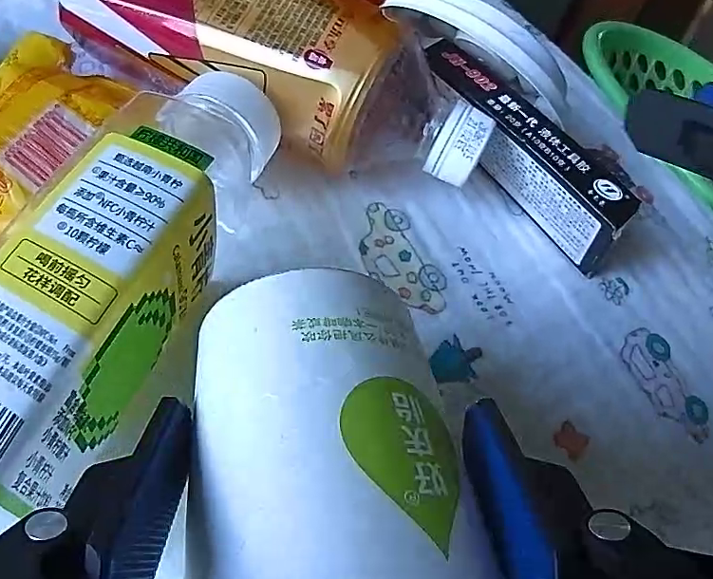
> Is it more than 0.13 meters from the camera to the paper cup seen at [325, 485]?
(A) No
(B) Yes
(A)
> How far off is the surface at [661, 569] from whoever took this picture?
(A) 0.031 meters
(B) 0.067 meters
(B)
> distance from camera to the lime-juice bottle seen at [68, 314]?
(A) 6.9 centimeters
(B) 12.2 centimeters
(B)
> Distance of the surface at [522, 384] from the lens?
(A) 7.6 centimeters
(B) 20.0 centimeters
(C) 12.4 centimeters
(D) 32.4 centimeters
(B)
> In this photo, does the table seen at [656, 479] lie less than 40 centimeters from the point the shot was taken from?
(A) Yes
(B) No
(A)
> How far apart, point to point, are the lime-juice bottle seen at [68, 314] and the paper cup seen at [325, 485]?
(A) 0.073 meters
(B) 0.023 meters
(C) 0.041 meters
(A)
